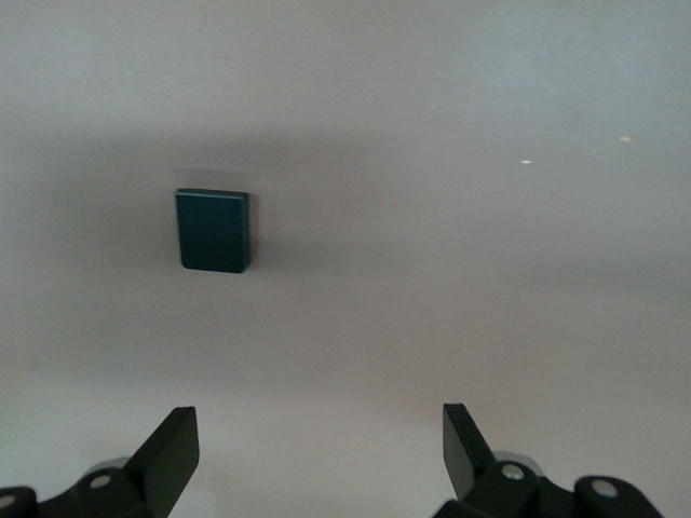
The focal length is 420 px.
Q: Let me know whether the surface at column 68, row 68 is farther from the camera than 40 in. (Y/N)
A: N
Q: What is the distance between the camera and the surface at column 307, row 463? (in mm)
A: Looks like 537 mm.
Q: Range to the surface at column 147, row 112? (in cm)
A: The surface at column 147, row 112 sits about 40.3 cm away.
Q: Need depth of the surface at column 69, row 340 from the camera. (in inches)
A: I'd estimate 20.1 in.
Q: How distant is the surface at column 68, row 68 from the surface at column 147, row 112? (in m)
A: Close to 0.084 m.
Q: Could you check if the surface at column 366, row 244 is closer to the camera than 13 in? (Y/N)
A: N
